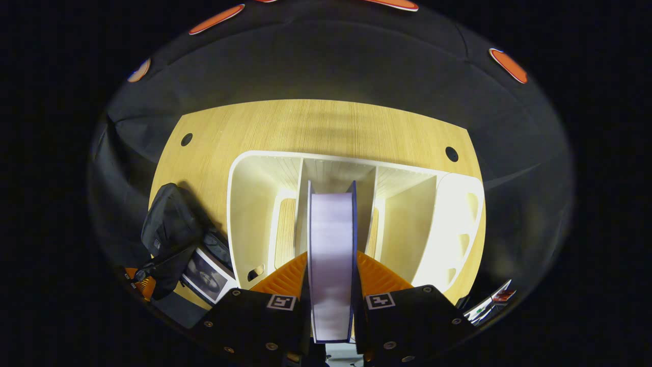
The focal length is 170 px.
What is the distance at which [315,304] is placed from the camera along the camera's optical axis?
0.09 meters

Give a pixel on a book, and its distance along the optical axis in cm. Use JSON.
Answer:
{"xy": [206, 275], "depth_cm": 25.0}

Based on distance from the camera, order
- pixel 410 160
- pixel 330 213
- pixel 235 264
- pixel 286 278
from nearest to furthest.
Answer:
1. pixel 286 278
2. pixel 330 213
3. pixel 235 264
4. pixel 410 160

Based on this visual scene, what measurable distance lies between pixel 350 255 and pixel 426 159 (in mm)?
381

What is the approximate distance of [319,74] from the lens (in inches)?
10.66

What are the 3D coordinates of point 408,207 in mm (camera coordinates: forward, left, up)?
(241, -133, -36)

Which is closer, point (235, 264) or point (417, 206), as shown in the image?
point (235, 264)

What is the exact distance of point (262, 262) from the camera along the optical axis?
0.909 feet

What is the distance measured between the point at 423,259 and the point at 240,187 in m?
0.27

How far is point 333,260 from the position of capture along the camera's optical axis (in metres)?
0.11

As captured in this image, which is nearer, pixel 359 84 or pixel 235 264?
pixel 235 264

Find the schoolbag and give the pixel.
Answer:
(170, 225)

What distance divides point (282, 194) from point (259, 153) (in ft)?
0.57

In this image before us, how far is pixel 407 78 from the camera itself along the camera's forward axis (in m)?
0.24

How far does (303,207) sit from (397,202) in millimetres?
181

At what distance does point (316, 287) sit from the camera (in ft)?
0.33

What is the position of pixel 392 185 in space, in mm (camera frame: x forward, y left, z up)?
(233, -99, 4)

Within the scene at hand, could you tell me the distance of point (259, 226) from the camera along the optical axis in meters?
0.27

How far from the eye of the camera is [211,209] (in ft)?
1.06
